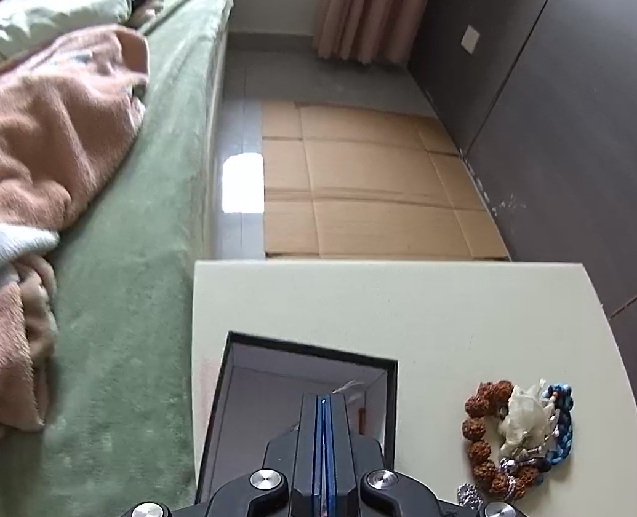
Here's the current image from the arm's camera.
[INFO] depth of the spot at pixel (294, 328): 282 mm.
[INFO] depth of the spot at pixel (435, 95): 1379 mm.
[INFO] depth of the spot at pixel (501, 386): 262 mm.
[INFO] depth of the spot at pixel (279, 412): 202 mm.
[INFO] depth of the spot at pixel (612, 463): 243 mm.
